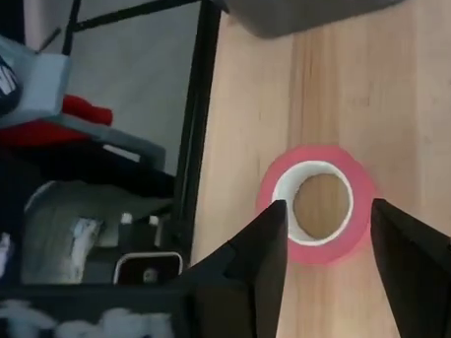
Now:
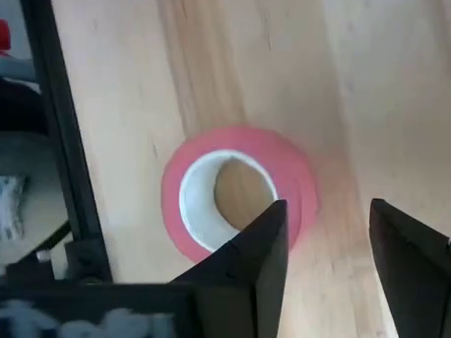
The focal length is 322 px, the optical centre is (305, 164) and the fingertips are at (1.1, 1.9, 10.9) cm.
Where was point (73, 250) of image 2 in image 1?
[168, 228]
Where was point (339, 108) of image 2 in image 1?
[414, 155]
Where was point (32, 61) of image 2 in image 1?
[186, 101]
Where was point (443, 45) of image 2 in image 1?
out of view
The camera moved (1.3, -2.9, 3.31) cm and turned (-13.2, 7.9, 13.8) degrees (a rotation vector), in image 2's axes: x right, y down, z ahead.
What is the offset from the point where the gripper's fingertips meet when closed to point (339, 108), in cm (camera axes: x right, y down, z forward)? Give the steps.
In image 1: (414, 155)
Lens distortion: small
Corrected for the turn = (414, 155) rotated by (13.2, -7.9, -13.8) degrees = (356, 60)
Parallax in y = 60 - 108 = -48 px
Pixels from centre = 60 - 164 = -104 px
Depth = (focal length * move down - pixels from centre * move ahead) / parallax = (322 * (-2.9) - (-104) * 3.31) / (-48) = (-933.8 - (-344.24)) / (-48) = -589.56 / (-48) = 12.3 cm
Right of the camera = (x - centre x) * depth / focal length = (339 - 305) * 12.3 / 322 = 1.3 cm
Down from the camera = (y - centre y) * depth / focal length = (108 - 164) * 12.3 / 322 = -2.1 cm
Offset = (right, down, depth) - fingertips = (1.3, -2.1, 12.3) - (1.1, 1.9, 10.9) = (0.2, -4.0, 1.4) cm
Between the fingers? no
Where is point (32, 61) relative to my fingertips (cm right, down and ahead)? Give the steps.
In image 1: (186, 101)
Lens distortion: small
Corrected for the turn = (186, 101) rotated by (13.2, -7.9, -13.8) degrees = (99, 54)
Parallax in x = 99 - 32 = 67 px
Pixels from centre = 99 - 305 = -206 px
Depth = (focal length * move right - pixels from centre * move ahead) / parallax = (322 * 1.3 - (-206) * 3.31) / 67 = (418.6 - (-681.86)) / 67 = 1100.46 / 67 = 16.4 cm
Right of the camera ~ -14.2 cm
Down from the camera ~ -5.3 cm
Offset = (right, down, depth) - fingertips = (-14.2, -5.3, 16.4) - (1.1, 1.9, 10.9) = (-15.3, -7.2, 5.5) cm
Between the fingers? no
